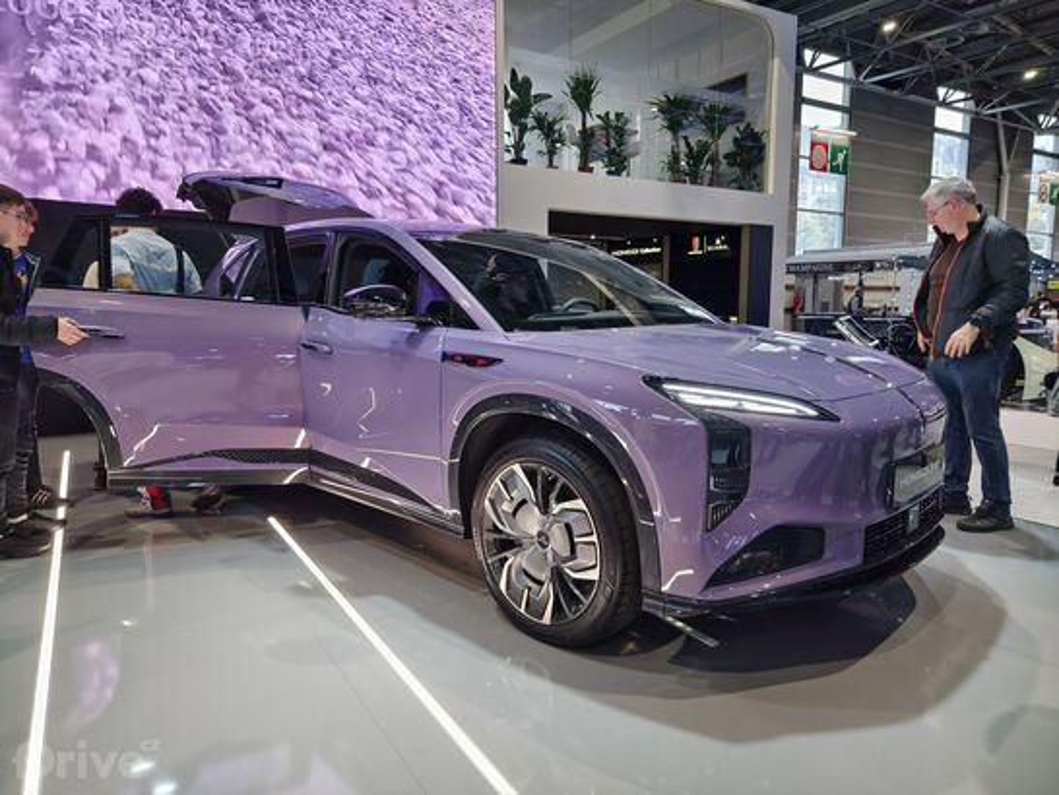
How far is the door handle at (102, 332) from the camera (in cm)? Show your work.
Edges: (81, 329), (124, 334)
Physical size ≈ 19.9 cm
Apparent size = √((124 − 81)² + (334 − 329)²) = 43 px
Focal length ≈ 700 px
Depth = focal length × physical size ÷ apparent size = 700 × 19.9 ÷ 43 = 324.0 cm
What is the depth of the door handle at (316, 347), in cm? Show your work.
Edges: (300, 343), (333, 350)
Physical size ≈ 15.6 cm
Apparent size = √((333 − 300)² + (350 − 343)²) = 34 px
Depth = focal length × physical size ÷ apparent size = 700 × 15.6 ÷ 34 = 321.2 cm
